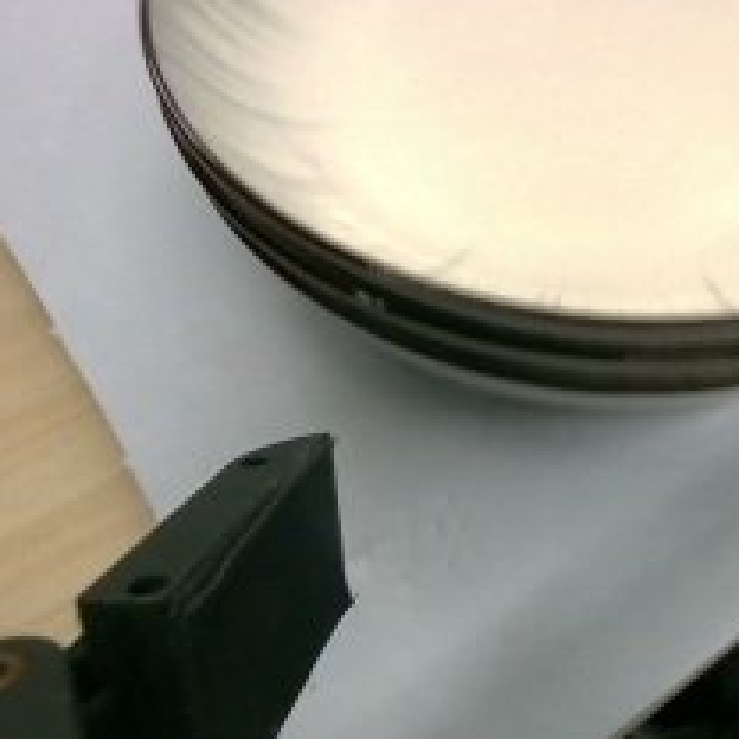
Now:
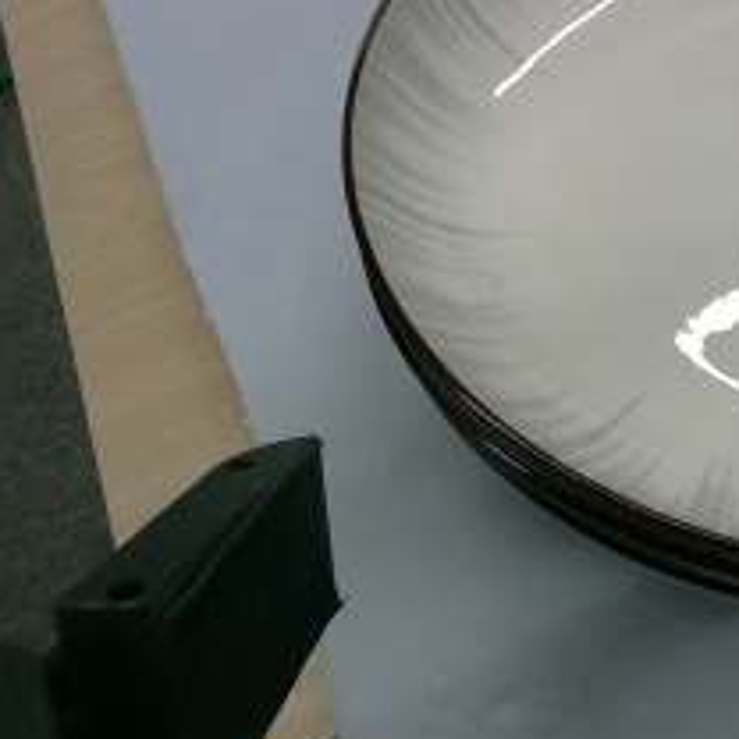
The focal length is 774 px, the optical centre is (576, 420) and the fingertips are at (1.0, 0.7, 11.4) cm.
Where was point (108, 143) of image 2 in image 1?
out of view
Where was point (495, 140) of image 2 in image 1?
[297, 39]
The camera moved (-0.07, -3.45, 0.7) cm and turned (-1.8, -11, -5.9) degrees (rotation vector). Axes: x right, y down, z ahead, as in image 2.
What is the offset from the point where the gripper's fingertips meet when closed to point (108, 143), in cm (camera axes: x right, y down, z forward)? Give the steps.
Same point in image 1: out of view, so can't triangulate
Depth ≈ 24.6 cm
Right of the camera ≈ -15.0 cm
Down from the camera ≈ -8.9 cm
From the fingertips = (right, down, depth) - fingertips = (-15.0, -8.9, 24.6) - (1.0, 0.7, 11.4) = (-16.0, -9.6, 13.2) cm
If I closed now, would that point be between the fingertips? no
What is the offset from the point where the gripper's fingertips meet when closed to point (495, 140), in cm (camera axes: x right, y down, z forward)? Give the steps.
Same point in image 1: (297, 39)
Lens distortion: small
With the camera's turn undone = (297, 39) rotated by (1.8, 11, 5.9) degrees = (492, 7)
Parallax in y = 7 - 140 = -133 px
Pixels from centre = 7 - 420 = -413 px
Depth = (focal length * move down - pixels from centre * move ahead) / parallax = (774 * (-3.45) - (-413) * 0.7) / (-133) = (-2670.3 - (-289.1)) / (-133) = -2381.2 / (-133) = 17.9 cm
Right of the camera = (x - centre x) * depth / focal length = (495 - 576) * 17.9 / 774 = -1.9 cm
Down from the camera = (y - centre y) * depth / focal length = (140 - 420) * 17.9 / 774 = -6.5 cm
From the fingertips = (right, down, depth) - fingertips = (-1.9, -6.5, 17.9) - (1.0, 0.7, 11.4) = (-2.9, -7.2, 6.5) cm
If I closed now, would that point be between the fingertips? no
